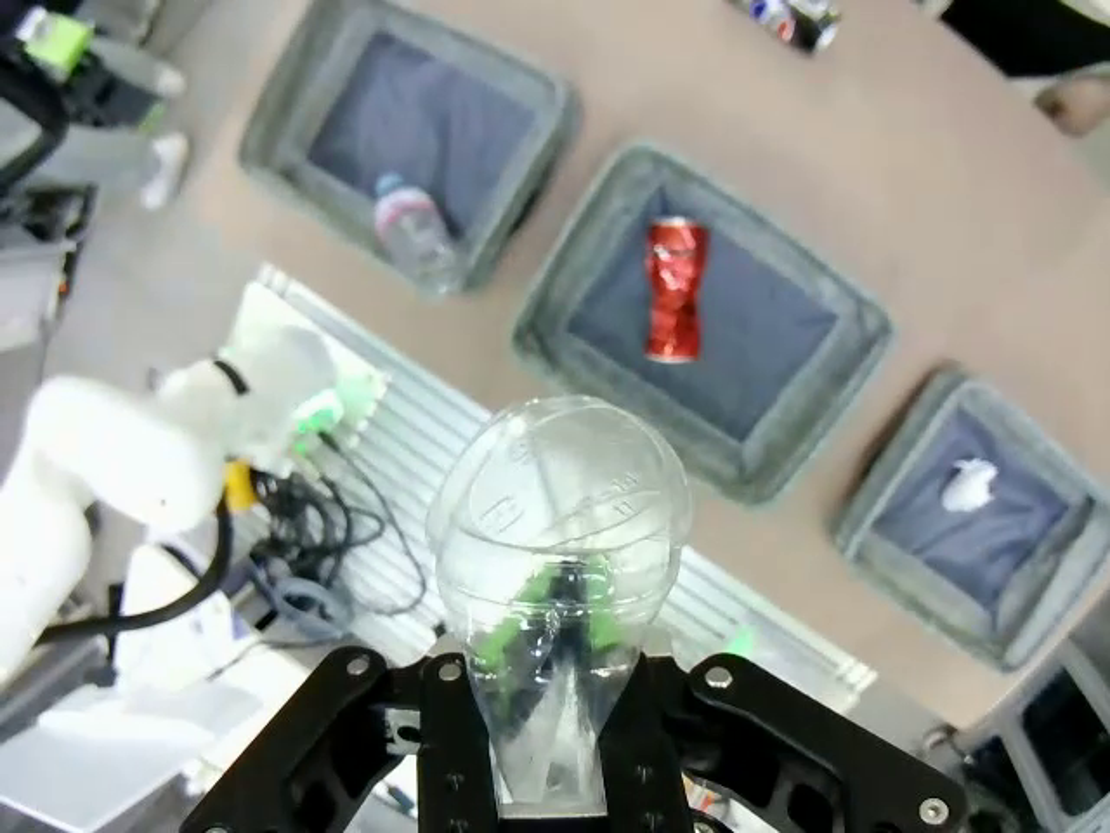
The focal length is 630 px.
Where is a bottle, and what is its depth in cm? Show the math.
Pixel: (410, 229)
Edges: (385, 251), (442, 222)
Apparent size = sqrt((442 - 385)**2 + (251 - 222)**2) = 64 px
True size ~ 5.6 cm
Depth = focal length * true size / apparent size = 630 * 5.6 / 64 = 55.1 cm
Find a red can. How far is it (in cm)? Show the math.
Pixel: (677, 238)
Edges: (668, 362), (680, 217)
Apparent size = sqrt((680 - 668)**2 + (362 - 217)**2) = 145 px
True size ~ 12.6 cm
Depth = focal length * true size / apparent size = 630 * 12.6 / 145 = 54.7 cm
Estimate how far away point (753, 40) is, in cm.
48.9
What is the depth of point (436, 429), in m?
0.829
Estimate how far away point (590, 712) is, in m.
0.093
